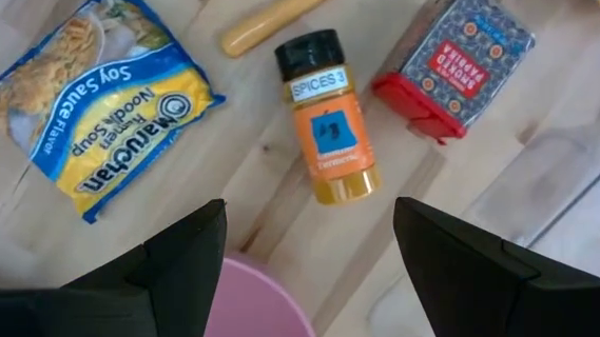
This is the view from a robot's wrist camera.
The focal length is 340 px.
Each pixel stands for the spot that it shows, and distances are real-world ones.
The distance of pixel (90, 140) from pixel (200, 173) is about 77 mm.
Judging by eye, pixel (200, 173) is 256 mm from the camera.
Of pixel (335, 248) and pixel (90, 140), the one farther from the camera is pixel (335, 248).
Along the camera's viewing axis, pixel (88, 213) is 234 mm out.
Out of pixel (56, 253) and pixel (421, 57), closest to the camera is pixel (421, 57).
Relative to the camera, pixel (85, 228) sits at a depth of 253 mm.
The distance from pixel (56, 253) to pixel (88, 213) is 53 mm.
